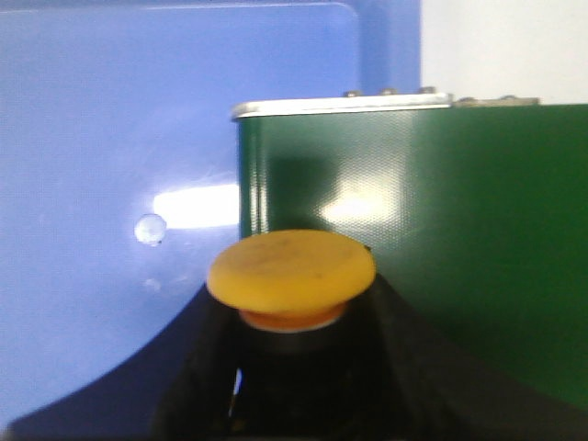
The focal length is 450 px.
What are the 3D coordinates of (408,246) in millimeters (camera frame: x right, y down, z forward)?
(42, 17, 168)

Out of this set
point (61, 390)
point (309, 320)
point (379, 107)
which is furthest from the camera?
point (61, 390)

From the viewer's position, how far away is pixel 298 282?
0.327 feet

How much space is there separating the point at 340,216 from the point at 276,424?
0.268 ft

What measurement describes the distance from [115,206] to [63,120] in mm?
52

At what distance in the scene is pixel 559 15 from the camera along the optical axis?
9.42 inches

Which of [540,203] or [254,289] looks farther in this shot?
[540,203]

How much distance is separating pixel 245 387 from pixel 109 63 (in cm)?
19.1

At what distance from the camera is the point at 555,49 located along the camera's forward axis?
23.9 centimetres

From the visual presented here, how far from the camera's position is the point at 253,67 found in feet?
0.771

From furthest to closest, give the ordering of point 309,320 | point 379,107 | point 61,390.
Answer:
1. point 61,390
2. point 379,107
3. point 309,320

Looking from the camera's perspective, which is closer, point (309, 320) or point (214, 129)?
point (309, 320)

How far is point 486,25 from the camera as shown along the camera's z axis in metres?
0.240

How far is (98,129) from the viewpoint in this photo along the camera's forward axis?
0.234 metres

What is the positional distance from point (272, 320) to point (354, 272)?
0.023 meters

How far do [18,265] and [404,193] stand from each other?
0.198 m

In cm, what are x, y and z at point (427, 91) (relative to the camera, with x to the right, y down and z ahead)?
(5.1, -4.1, 17.2)

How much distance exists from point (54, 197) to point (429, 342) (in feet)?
0.698

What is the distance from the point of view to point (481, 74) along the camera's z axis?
0.240m

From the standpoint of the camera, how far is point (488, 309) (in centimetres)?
16.8

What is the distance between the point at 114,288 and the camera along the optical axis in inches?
9.14

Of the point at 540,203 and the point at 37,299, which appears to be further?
the point at 37,299

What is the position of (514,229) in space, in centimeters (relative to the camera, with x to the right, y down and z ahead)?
(8.1, 1.1, 16.8)
